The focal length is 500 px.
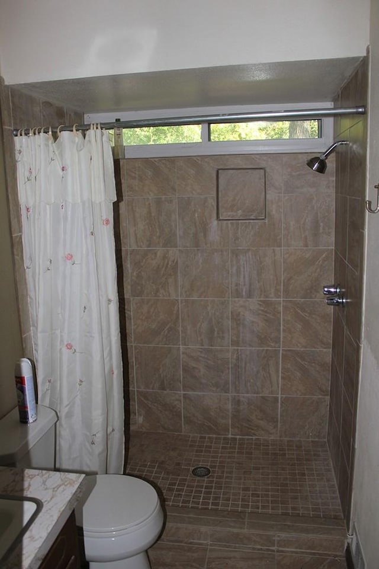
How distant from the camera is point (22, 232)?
7.38 feet

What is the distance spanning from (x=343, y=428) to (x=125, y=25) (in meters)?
2.09

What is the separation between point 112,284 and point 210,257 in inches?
34.6

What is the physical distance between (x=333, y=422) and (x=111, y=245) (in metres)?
1.64

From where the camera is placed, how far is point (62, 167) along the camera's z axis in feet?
7.15

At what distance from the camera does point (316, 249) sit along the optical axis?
288 cm

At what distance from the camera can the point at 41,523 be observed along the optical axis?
4.28ft

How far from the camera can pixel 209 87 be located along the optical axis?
2371 mm

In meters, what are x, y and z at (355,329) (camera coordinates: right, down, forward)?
(0.72, 0.19, 2.14)

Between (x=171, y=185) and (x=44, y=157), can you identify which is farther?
(x=171, y=185)

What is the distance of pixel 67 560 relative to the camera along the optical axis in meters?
1.42

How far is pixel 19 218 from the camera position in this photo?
88.0 inches

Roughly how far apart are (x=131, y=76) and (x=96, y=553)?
192 centimetres

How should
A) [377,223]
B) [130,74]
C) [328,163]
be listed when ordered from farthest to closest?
[328,163]
[130,74]
[377,223]

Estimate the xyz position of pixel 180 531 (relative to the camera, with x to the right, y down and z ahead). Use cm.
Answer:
(-4, 118, 237)

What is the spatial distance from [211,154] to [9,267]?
1346 millimetres

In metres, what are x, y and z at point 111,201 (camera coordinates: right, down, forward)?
(-0.35, -0.37, 2.22)

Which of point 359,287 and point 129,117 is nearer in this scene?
point 359,287

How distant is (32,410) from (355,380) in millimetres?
1349

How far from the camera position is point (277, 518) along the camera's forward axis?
2.38 meters

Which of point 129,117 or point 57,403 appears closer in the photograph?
point 57,403

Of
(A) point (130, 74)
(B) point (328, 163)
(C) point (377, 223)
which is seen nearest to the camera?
(C) point (377, 223)

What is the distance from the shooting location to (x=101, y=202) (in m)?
2.20
